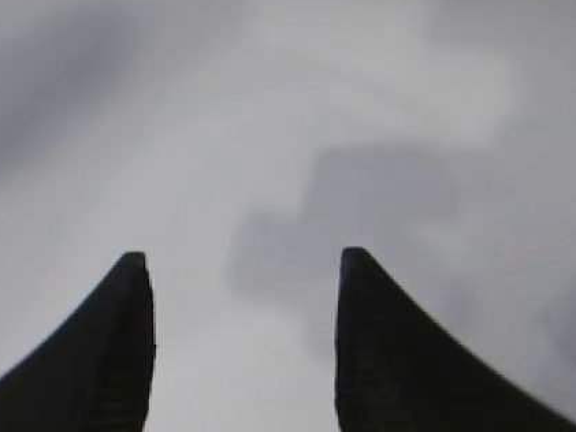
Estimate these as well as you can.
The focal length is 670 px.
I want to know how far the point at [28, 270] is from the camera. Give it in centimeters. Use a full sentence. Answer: The point at [28, 270] has a depth from the camera of 23.3 centimeters.
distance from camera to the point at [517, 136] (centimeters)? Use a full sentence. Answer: Along the camera's viewing axis, the point at [517, 136] is 21.8 centimeters out.
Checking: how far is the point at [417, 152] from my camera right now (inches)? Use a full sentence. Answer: Along the camera's viewing axis, the point at [417, 152] is 8.7 inches out.
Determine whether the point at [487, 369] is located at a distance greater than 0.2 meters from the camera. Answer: no
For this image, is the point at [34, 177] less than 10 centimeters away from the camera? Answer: no
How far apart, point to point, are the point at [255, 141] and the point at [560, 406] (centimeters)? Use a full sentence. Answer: The direct distance between the point at [255, 141] and the point at [560, 406] works out to 12.1 centimeters.
